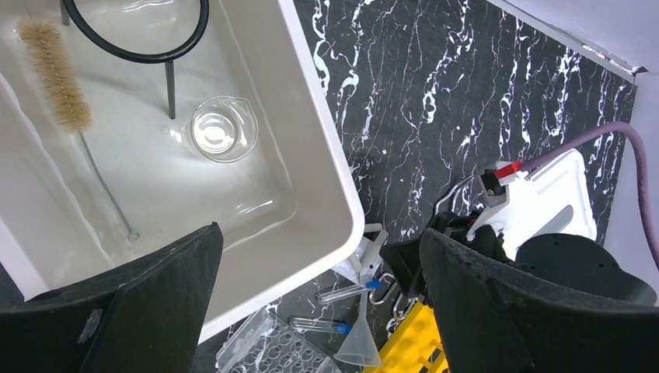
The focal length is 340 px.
What's the distance from my viewpoint to point 457,70 (centimeters)? No need to be exact. Just the number.
48
Point 635,88 vs point 309,87, which is nearer the lens?
point 309,87
Is point 61,105 set back farther from the camera than point 465,294? Answer yes or no.
yes
How far do you reckon point 635,88 is from point 309,87 (centimeters)? No need to be exact. Just the number.
82
Can you measure point 256,294 to point 457,70 (centimeters)? No need to be exact. Just the number.
42
which is nearer, point 256,294 or point 566,172
point 256,294
